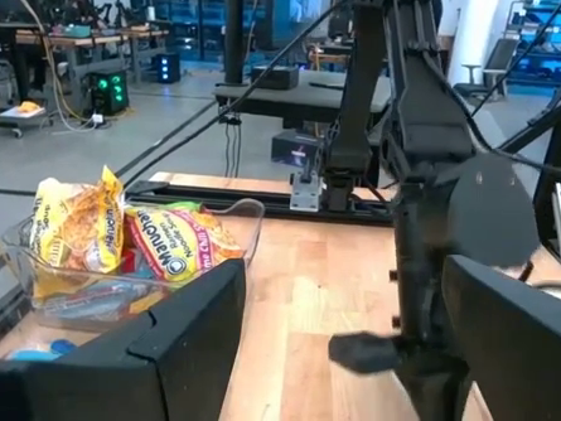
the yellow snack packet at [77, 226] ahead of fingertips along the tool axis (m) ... 0.294
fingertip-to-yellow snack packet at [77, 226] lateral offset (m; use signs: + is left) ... 0.249
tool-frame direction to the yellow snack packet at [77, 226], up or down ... down
